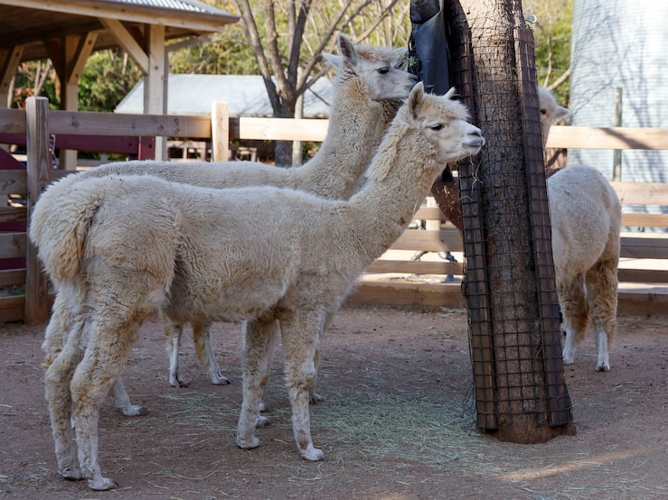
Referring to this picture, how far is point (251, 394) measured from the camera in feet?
14.6

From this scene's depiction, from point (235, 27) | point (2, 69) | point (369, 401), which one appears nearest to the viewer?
point (369, 401)

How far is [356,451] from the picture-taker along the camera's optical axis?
4420 millimetres

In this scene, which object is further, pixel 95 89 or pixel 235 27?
pixel 95 89

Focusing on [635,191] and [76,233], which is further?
[635,191]

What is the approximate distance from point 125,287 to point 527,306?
2317 mm

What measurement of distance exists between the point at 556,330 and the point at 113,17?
9007mm

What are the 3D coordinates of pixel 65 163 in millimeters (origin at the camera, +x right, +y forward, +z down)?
(-4346, 13161, -1398)

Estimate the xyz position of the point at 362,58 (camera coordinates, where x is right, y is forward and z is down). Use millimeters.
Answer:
(209, 5825, -1386)

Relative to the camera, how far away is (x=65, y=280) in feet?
12.4

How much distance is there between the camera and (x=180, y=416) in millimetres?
5156

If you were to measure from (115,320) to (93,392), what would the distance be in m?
0.34

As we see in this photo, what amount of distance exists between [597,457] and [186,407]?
8.56 ft

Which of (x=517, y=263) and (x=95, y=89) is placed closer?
(x=517, y=263)

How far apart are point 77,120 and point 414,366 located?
4.07m

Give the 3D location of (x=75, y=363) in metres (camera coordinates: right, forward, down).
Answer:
(-1.23, 3.87, 0.54)

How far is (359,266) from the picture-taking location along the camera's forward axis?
14.4 ft

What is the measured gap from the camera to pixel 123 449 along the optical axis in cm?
447

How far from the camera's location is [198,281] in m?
3.92

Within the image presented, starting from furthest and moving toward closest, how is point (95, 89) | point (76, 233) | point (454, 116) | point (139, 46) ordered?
point (95, 89)
point (139, 46)
point (454, 116)
point (76, 233)

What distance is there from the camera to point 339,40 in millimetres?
5664

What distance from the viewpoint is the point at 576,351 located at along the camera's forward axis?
22.7 ft

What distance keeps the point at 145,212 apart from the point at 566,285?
12.8 feet
